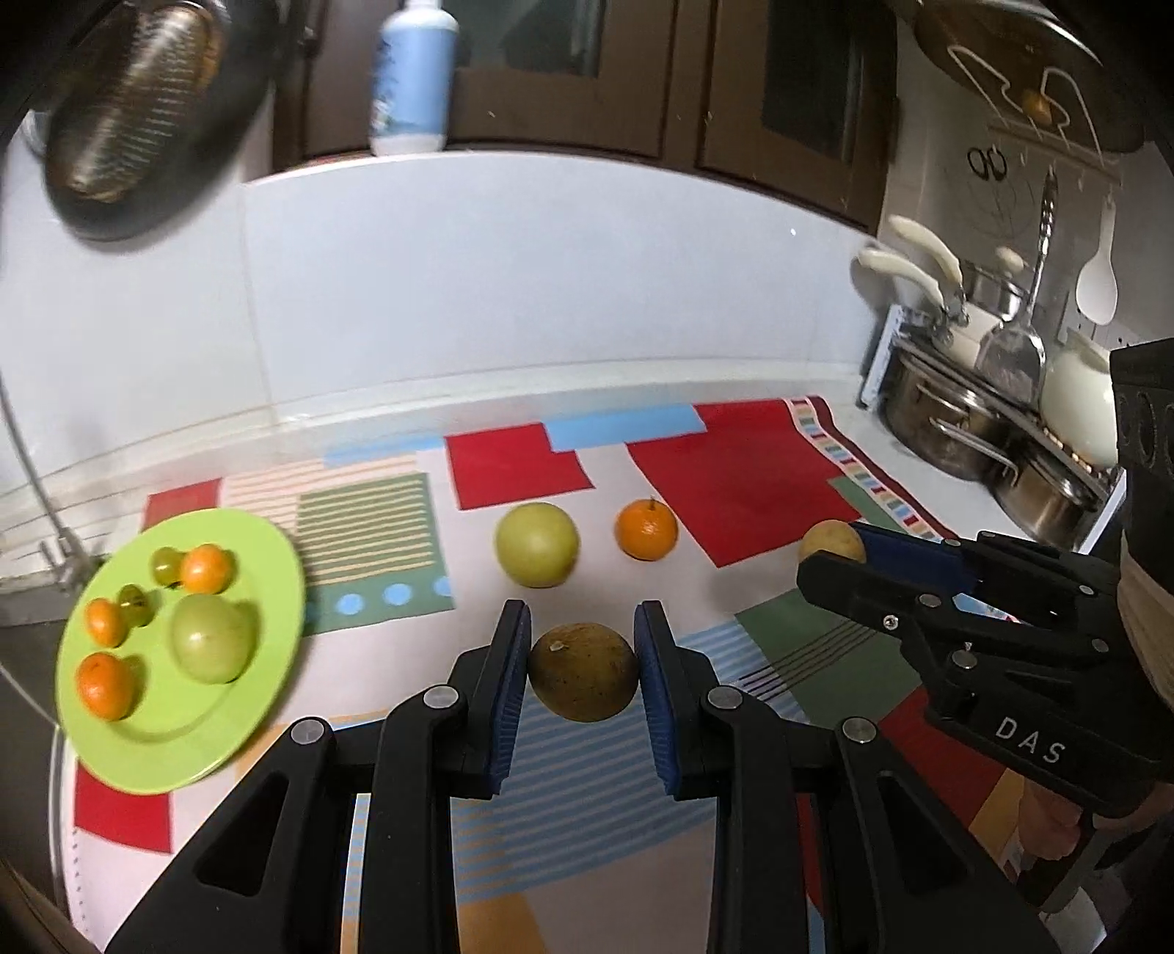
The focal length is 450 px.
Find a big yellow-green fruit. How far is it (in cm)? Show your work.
Position in the image: (536, 541)
Endpoints: (494, 544), (579, 544)
Apparent size = 579 − 494 = 85 px
Real size ≈ 4.8 cm
Depth = focal length × real size / apparent size = 450 × 4.8 / 85 = 25.4 cm
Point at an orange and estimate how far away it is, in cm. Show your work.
Position in the image: (646, 525)
Endpoints: (615, 530), (678, 530)
Apparent size = 678 − 615 = 63 px
Real size ≈ 4.1 cm
Depth = focal length × real size / apparent size = 450 × 4.1 / 63 = 29.3 cm
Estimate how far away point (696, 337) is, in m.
0.429
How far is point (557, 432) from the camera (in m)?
0.389
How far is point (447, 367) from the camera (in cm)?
35.6
